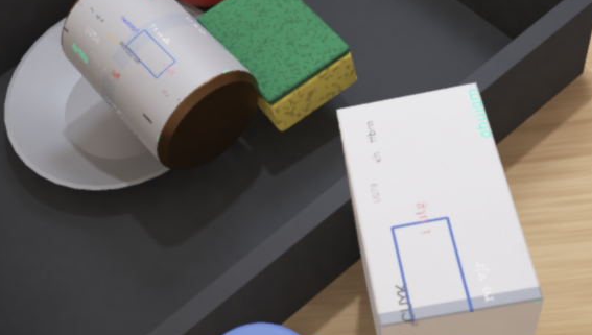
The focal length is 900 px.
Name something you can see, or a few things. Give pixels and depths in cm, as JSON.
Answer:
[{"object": "box", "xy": [441, 245], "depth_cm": 36.0}, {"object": "can", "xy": [159, 70], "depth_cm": 49.8}, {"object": "sponge", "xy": [282, 48], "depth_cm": 54.6}]

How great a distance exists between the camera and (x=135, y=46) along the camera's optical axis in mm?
507

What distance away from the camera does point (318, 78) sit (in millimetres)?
539

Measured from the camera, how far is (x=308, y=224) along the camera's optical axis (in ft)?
1.554

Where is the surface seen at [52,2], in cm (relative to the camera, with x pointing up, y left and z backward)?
(11.9, 17.5, -63.9)

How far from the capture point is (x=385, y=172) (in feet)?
1.248

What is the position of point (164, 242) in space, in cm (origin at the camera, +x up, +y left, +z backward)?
(-4.7, 8.2, -56.2)

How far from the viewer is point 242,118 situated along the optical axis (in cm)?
53.7

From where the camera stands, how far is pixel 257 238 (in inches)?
21.84

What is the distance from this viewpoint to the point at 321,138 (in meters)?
0.586

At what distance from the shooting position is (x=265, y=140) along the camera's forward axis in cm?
59.1
